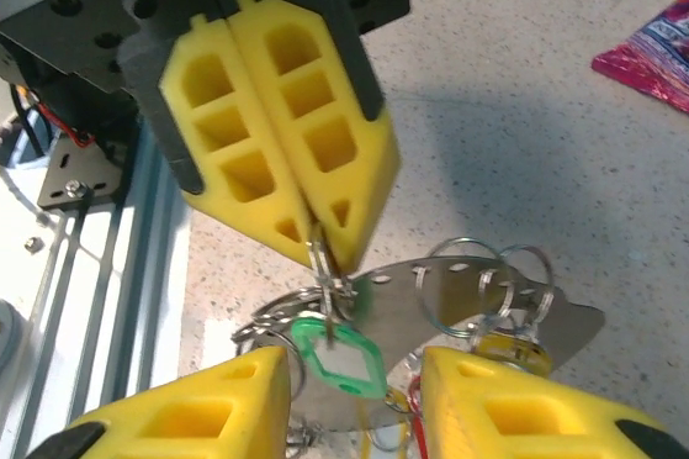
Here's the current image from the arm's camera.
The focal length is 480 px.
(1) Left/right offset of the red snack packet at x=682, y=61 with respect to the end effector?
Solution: 9.2 in right.
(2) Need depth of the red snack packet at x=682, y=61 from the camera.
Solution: 13.3 in from the camera.
